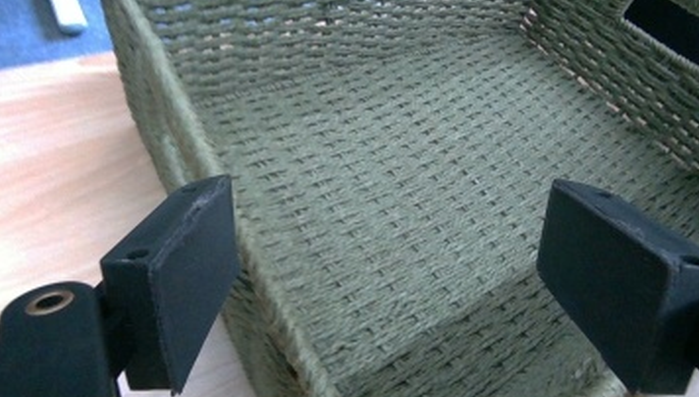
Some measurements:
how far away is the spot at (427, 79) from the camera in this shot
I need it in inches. 14.3in.
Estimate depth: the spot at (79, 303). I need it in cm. 6.1cm.
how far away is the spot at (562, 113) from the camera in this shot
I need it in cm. 37.0cm.
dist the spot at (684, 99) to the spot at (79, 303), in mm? 420mm.
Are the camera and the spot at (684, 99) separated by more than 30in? Nope.
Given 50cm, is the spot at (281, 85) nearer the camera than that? Yep.
